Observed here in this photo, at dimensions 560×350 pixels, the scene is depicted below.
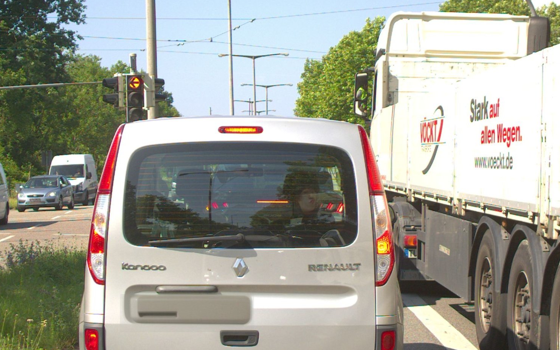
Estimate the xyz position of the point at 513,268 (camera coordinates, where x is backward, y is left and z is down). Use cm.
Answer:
(-941, -169, 67)

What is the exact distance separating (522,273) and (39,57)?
64.6 m

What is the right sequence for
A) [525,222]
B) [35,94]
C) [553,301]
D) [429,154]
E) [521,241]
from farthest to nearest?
1. [35,94]
2. [429,154]
3. [521,241]
4. [525,222]
5. [553,301]

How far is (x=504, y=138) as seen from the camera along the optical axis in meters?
9.52

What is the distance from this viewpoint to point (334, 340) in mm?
6648

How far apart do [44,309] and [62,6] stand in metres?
68.0

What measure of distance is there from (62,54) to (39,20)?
410 centimetres

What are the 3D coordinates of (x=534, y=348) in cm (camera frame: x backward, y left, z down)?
(-895, -175, 119)

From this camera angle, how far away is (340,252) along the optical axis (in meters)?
6.65

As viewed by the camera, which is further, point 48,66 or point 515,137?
point 48,66

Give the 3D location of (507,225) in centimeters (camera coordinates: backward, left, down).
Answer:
(-990, -173, 38)

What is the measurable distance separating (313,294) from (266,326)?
291mm

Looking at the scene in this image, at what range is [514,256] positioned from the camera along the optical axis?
953 centimetres

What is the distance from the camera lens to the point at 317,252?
6.71 metres

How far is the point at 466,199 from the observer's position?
11.2m

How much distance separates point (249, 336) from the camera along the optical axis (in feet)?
21.8

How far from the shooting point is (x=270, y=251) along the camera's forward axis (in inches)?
261

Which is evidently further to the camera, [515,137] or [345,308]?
[515,137]

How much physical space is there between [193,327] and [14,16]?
71062 millimetres

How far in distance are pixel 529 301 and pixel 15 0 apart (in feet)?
228

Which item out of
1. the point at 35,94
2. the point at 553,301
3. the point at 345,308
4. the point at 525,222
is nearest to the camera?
the point at 345,308

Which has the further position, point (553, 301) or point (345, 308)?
point (553, 301)

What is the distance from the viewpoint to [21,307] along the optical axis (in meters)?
11.3
